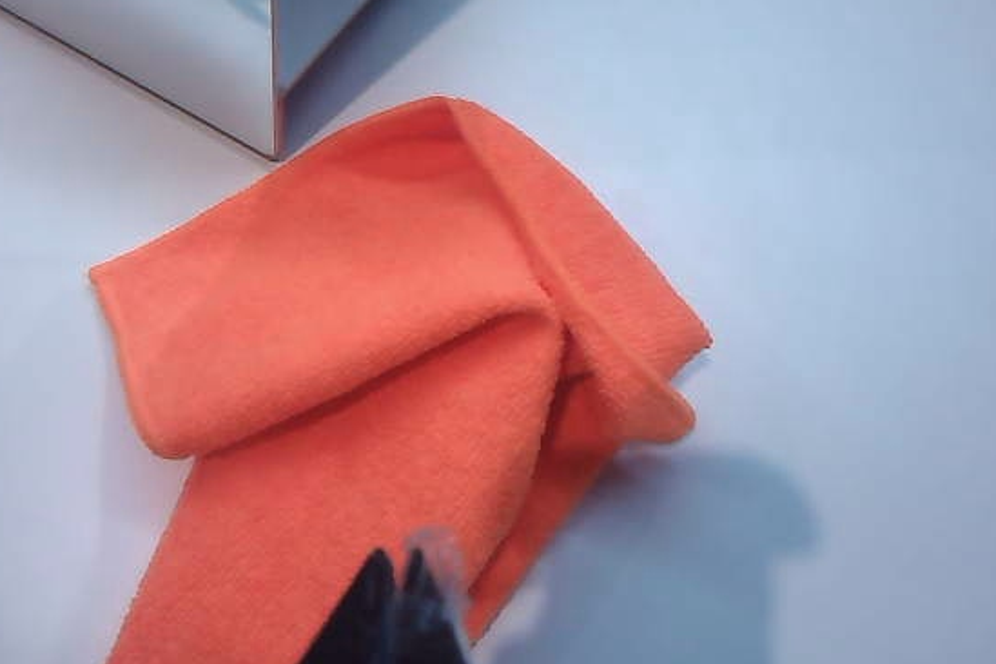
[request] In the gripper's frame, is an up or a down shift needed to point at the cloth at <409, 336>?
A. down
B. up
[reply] A
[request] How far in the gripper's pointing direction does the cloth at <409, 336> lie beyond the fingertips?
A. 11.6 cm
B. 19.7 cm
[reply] A
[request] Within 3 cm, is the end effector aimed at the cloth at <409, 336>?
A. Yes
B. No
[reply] B
